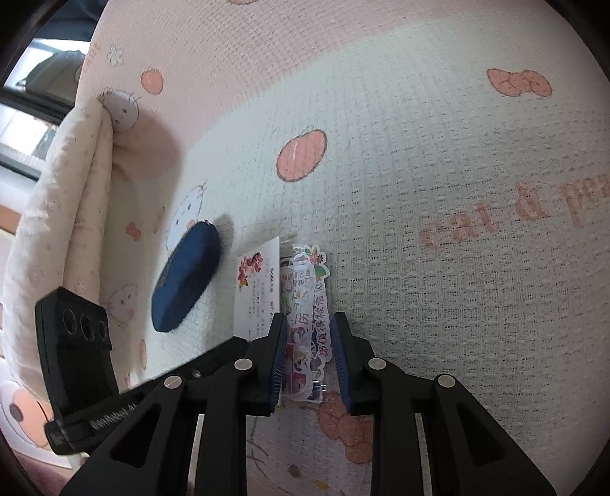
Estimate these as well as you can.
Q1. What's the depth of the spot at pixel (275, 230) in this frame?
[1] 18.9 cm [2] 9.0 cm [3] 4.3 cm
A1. 1

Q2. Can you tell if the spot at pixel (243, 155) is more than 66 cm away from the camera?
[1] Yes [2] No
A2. 2

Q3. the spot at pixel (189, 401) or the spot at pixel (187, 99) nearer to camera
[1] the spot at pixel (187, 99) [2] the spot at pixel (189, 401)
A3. 2

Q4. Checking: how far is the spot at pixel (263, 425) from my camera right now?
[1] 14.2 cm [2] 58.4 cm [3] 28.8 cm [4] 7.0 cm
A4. 1

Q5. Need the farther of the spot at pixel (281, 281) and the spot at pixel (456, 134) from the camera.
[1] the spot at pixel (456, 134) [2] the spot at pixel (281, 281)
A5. 2

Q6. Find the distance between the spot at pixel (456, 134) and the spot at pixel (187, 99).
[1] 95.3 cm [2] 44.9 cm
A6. 2

